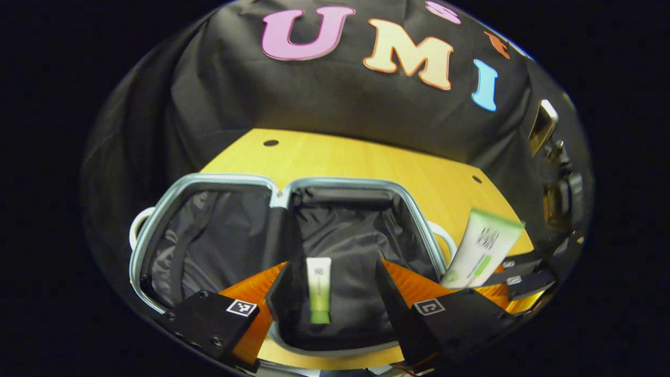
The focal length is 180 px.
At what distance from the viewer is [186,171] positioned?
0.619 meters

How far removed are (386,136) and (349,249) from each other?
531 mm

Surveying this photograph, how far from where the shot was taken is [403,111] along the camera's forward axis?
547 mm

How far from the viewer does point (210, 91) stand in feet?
1.567

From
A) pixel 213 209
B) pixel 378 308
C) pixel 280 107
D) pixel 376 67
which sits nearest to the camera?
pixel 378 308

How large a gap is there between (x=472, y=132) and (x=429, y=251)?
0.696 meters

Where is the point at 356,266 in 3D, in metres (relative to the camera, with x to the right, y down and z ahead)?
(0.034, 0.139, 0.245)

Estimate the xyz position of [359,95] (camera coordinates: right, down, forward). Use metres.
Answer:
(0.087, -0.368, 0.519)

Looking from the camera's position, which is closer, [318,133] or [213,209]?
[213,209]

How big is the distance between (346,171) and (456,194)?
37.4 centimetres

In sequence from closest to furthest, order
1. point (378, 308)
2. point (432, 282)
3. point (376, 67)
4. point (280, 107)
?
point (432, 282), point (378, 308), point (376, 67), point (280, 107)

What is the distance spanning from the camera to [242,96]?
0.520 meters

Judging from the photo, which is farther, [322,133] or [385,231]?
[322,133]

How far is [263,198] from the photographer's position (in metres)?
0.280

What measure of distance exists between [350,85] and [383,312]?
0.676 m

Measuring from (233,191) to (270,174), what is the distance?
0.144 metres

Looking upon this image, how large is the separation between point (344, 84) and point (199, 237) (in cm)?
62.2

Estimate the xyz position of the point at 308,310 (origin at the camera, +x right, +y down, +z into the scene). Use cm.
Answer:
(-3.6, 18.5, 17.6)

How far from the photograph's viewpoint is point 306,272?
0.222m

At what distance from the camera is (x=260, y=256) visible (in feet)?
0.580

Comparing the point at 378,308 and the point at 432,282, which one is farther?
the point at 378,308

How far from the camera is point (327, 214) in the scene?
32.4 cm

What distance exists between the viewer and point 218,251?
0.194m
